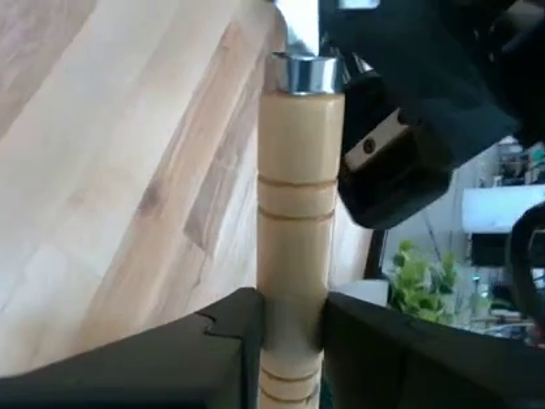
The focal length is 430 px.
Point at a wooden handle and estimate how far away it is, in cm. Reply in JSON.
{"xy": [301, 119], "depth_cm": 7.9}
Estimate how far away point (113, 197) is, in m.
0.259
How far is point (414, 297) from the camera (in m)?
0.444
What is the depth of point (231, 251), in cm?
35.9
